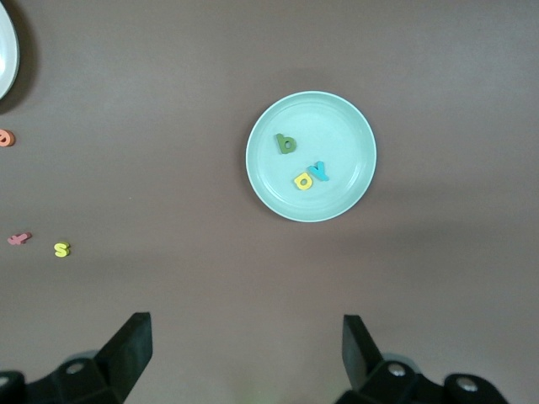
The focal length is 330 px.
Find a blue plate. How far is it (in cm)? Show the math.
Position in the image: (330, 132)
Opposite edges: (264, 203), (357, 110)
Size in pixels = sqrt((357 - 264)**2 + (203 - 110)**2) = 132 px
True size ~ 19.8 cm
Distance from the camera = focal length * true size / size in pixels = 330 * 19.8 / 132 = 49.5 cm
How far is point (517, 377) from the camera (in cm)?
62.3
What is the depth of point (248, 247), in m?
0.55
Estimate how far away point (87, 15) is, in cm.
46.5
